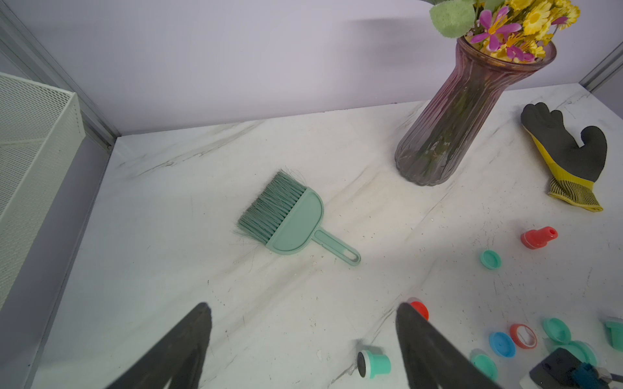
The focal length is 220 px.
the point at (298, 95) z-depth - 48 centimetres
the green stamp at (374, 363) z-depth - 25 centimetres
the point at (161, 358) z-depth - 7 centimetres
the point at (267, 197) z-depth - 37 centimetres
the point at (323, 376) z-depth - 26 centimetres
